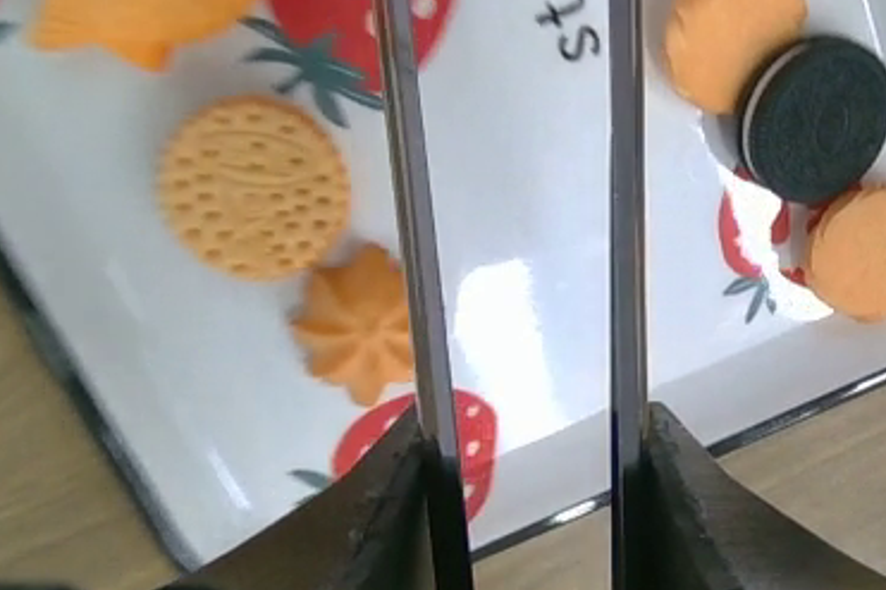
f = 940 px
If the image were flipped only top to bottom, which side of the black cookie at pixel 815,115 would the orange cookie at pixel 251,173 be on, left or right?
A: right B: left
B: left

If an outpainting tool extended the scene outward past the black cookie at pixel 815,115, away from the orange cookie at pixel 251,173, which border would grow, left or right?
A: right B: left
A: right

